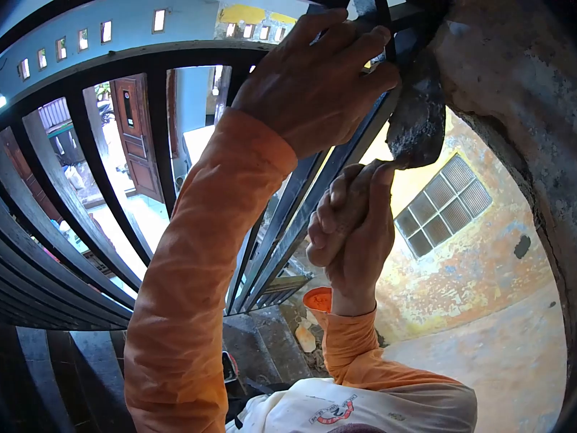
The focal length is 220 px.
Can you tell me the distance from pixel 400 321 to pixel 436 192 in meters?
1.182

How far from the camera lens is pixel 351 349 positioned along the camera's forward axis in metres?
0.303

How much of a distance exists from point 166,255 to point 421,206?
159.0 cm

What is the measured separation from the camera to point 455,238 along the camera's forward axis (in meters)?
1.130

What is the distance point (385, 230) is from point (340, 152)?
6.83 inches

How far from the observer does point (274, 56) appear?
0.436 ft

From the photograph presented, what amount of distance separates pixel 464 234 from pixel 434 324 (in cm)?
80.7

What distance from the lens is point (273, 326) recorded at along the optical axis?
1.558 meters

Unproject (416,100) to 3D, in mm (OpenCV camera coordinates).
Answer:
(152, -137, 206)

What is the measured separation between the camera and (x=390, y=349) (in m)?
1.653

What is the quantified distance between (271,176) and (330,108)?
0.225 ft

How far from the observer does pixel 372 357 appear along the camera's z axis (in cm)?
28.9

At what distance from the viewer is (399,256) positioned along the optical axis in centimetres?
160.8

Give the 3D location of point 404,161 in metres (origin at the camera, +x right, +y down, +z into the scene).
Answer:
(0.134, -0.063, 0.227)

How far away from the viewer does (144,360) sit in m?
0.132

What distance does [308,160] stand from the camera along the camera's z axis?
0.312m

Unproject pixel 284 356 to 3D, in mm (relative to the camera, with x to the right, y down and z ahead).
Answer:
(-21, 1053, 1437)
